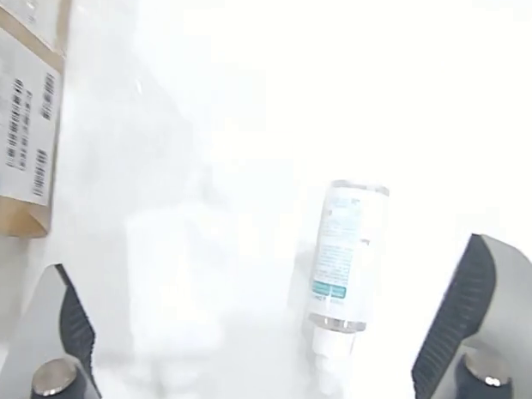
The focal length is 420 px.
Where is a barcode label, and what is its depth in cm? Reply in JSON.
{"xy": [39, 156], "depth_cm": 30.2}
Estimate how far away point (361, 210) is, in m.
0.27
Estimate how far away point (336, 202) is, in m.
0.27
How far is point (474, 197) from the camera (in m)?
0.30
